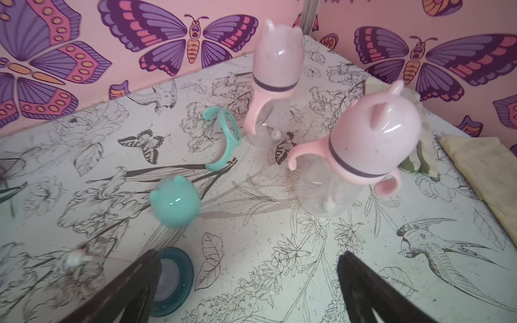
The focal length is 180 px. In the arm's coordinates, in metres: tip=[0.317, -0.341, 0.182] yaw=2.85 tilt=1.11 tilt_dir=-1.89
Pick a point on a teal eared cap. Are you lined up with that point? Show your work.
Teal eared cap: at (175, 202)
Going straight down, the gripper lands at: (242, 286)
Gap right in the picture: about -0.093 m
Gap up in the picture: about 0.086 m
Picture right, in the arm's axes = (cos(yaw), sin(yaw)) = (cos(2.85), sin(2.85)) = (-0.958, 0.287)
Picture up, in the arm's axes = (-sin(yaw), cos(yaw)) = (-0.287, -0.958)
Move = gap right * picture right + gap up * picture up = -0.093 * (-0.958, 0.287) + 0.086 * (-0.287, -0.958) = (0.064, -0.109) m
New position = tip + move = (0.317, -0.341) + (0.064, -0.109) = (0.381, -0.450) m
Length of the move = sqrt(0.064^2 + (-0.109)^2) = 0.126 m
Lined up (within 0.02 m)? 0.126 >= 0.02, so no
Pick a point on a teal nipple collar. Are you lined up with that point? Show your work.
Teal nipple collar: at (173, 280)
Going straight down, the gripper lands at: (242, 286)
Gap right in the picture: about -0.082 m
Gap up in the picture: about 0.004 m
Picture right, in the arm's axes = (cos(yaw), sin(yaw)) = (cos(2.85), sin(2.85)) = (-0.958, 0.287)
Picture up, in the arm's axes = (-sin(yaw), cos(yaw)) = (-0.287, -0.958)
Move = gap right * picture right + gap up * picture up = -0.082 * (-0.958, 0.287) + 0.004 * (-0.287, -0.958) = (0.077, -0.027) m
New position = tip + move = (0.317, -0.341) + (0.077, -0.027) = (0.394, -0.368) m
Length of the move = sqrt(0.077^2 + (-0.027)^2) = 0.082 m
Lined up (within 0.02 m)? 0.082 >= 0.02, so no
